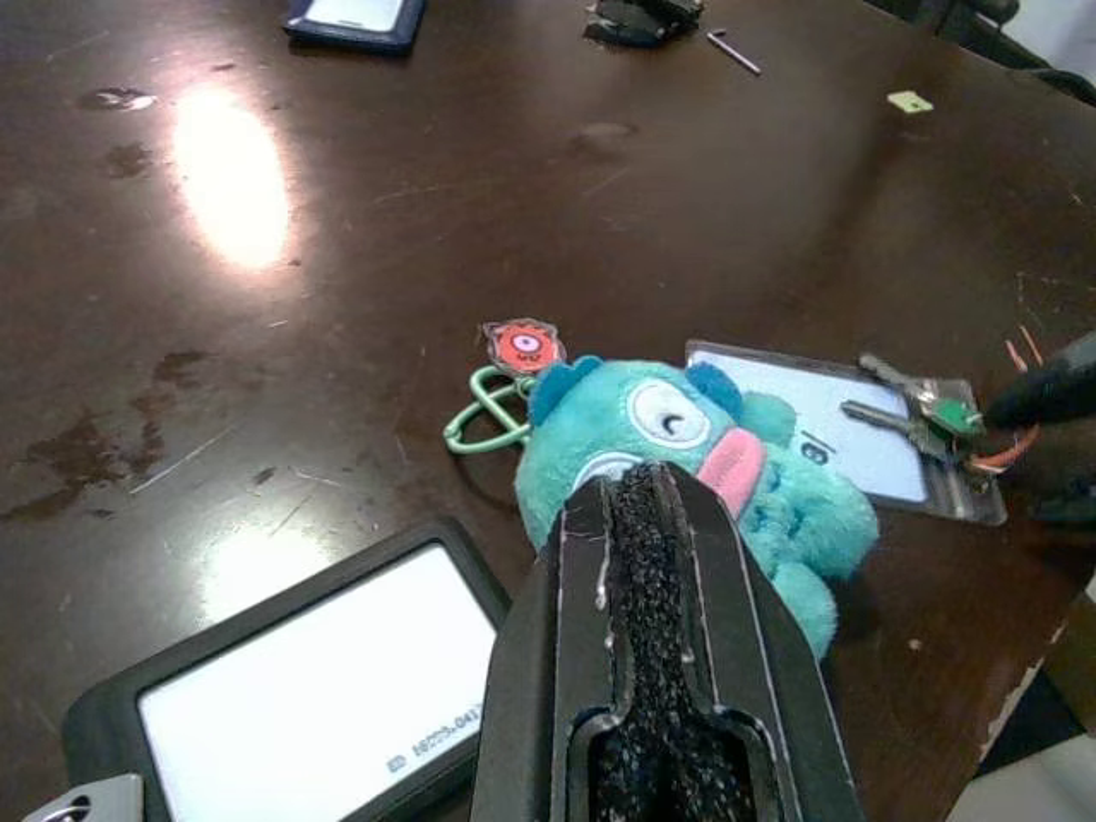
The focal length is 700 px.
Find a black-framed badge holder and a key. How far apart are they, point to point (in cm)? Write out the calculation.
Black-framed badge holder: pixel (946, 492), depth ≈ 23.1 cm
Key: pixel (915, 428), depth ≈ 24.2 cm
Gap across the image ≈ 2.2 cm
Depth gap = 24.2 − 23.1 = 1.1 cm
Distance = √(gap across the image² + depth gap²) = √(2.2² + 1.1²) = 2.5 cm
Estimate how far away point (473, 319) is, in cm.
25.6
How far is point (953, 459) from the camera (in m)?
0.24
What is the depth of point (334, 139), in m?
0.32
